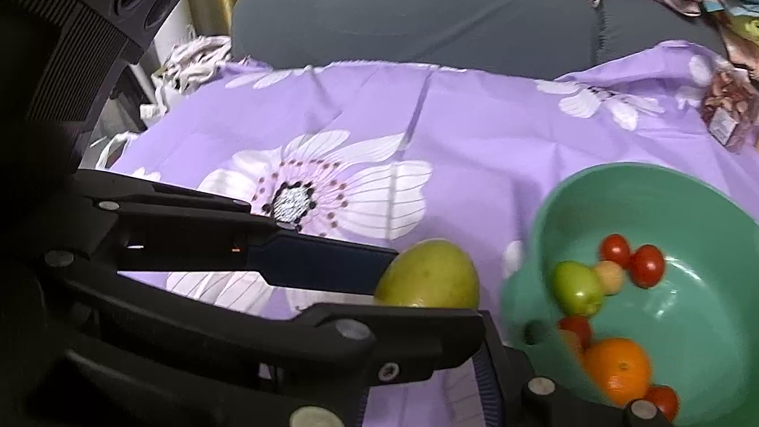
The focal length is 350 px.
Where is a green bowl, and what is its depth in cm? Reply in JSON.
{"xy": [706, 336], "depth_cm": 18.5}
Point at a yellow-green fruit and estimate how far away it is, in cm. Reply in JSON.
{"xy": [432, 274], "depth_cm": 10.5}
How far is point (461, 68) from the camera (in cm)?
55.7
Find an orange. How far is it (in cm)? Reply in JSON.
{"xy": [618, 364], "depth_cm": 15.1}
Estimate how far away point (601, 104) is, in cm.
40.6
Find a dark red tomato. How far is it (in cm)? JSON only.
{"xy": [646, 267], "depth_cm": 21.4}
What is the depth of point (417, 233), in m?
0.259
